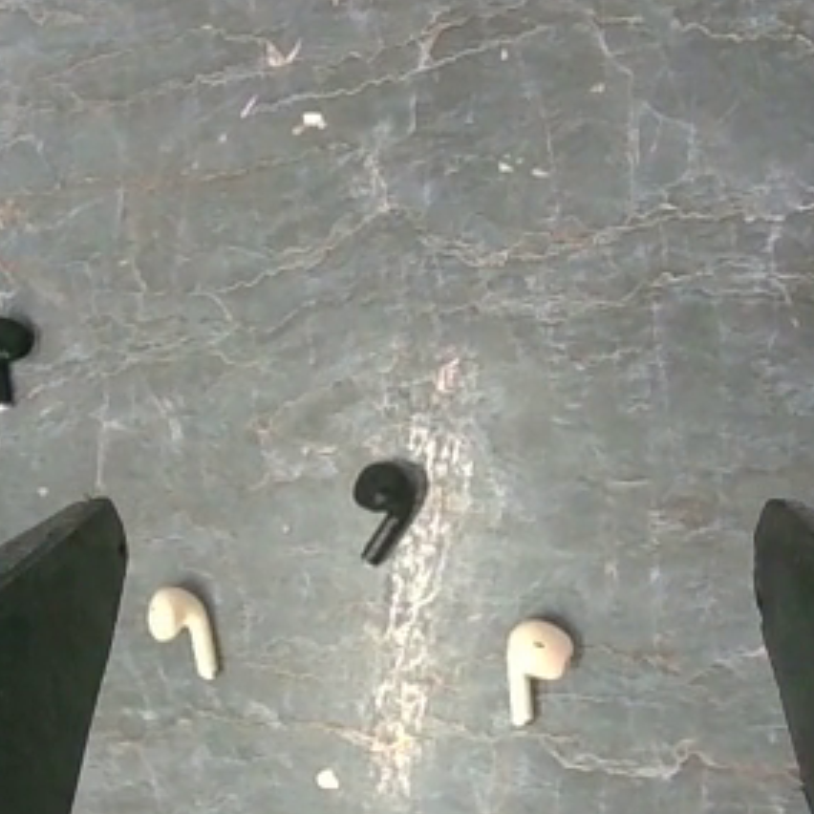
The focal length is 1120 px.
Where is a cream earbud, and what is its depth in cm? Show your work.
Pixel: (179, 611)
Edges: (154, 596), (217, 658)
Size in the image = sqrt((217 - 154)^2 + (658 - 596)^2) = 88 px
True size ≈ 2.8 cm
Distance from the camera = focal length * true size / size in the image = 1120 * 2.8 / 88 = 35.6 cm
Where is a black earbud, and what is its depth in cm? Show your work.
Pixel: (388, 485)
Edges: (388, 462), (388, 557)
Size in the image = 557 - 462 = 95 px
True size ≈ 2.9 cm
Distance from the camera = focal length * true size / size in the image = 1120 * 2.9 / 95 = 34.2 cm
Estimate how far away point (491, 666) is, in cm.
32.7
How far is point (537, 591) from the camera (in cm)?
32.2
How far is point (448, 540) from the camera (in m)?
0.331
